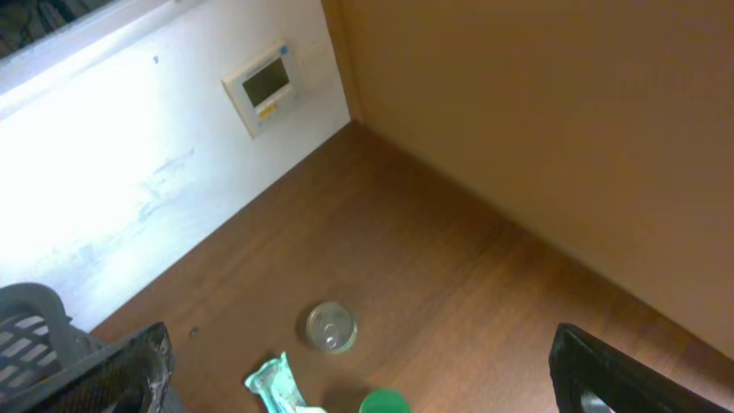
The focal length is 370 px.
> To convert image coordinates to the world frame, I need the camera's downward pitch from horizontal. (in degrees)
Around 56°.
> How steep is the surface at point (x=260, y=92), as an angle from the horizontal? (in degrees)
Around 88°.
